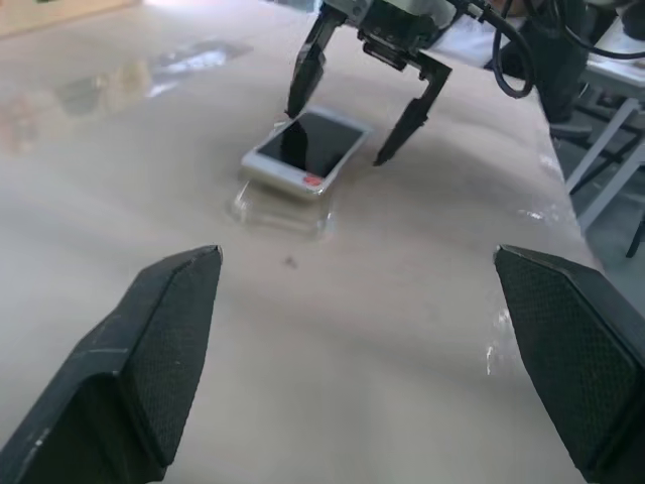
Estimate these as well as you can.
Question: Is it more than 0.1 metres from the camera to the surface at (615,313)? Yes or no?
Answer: No

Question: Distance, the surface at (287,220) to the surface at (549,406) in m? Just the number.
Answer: 0.180

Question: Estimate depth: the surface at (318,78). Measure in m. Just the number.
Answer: 0.303

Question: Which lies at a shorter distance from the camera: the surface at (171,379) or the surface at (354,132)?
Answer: surface at (171,379)

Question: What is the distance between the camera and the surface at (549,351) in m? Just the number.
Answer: 0.076

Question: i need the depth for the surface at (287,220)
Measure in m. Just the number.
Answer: 0.238

